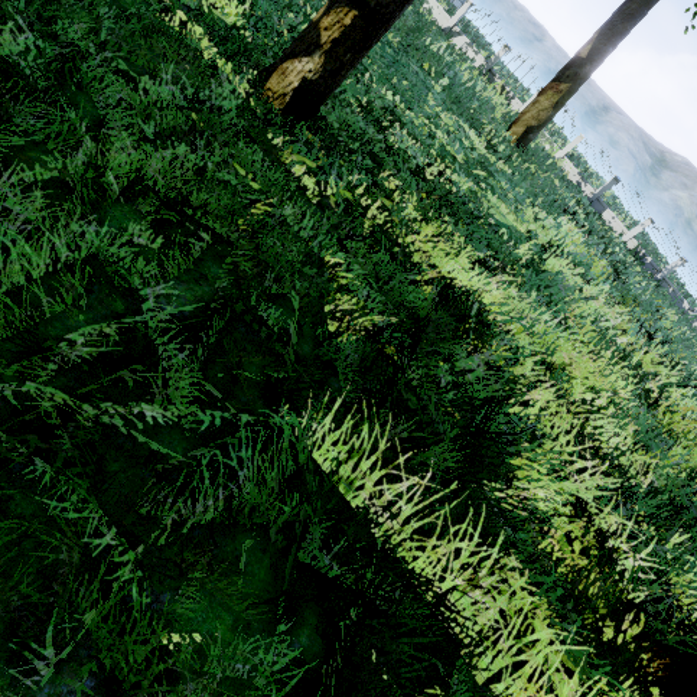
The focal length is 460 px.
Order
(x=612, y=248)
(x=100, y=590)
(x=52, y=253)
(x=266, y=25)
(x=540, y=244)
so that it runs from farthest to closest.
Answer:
(x=612, y=248)
(x=540, y=244)
(x=266, y=25)
(x=52, y=253)
(x=100, y=590)

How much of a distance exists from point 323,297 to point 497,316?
3.35 metres

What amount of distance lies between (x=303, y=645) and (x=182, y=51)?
19.2 ft

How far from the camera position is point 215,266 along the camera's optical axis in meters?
3.89

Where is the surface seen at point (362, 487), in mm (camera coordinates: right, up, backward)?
(130, -1057, -3691)

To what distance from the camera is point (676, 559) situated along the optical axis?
6760 millimetres

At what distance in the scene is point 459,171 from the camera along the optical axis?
1093 centimetres

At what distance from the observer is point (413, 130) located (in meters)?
9.83

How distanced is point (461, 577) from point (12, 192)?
3927 mm

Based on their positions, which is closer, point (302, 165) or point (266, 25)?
point (302, 165)

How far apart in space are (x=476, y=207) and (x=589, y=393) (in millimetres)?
5018

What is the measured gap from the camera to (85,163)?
350cm

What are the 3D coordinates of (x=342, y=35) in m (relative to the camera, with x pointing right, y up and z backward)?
(-0.06, 3.94, -5.49)

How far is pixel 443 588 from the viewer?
11.4ft

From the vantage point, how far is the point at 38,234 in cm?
292

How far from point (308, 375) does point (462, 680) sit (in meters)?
2.43

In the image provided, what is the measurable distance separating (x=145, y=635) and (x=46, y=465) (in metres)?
0.94

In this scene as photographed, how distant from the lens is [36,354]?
2.65 m

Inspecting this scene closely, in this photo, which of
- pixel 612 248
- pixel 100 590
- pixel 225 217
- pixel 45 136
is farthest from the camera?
pixel 612 248

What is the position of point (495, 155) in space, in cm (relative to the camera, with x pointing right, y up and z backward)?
(520, 682, -1537)

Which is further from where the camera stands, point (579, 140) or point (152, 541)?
point (579, 140)

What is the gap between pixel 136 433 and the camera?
109 inches
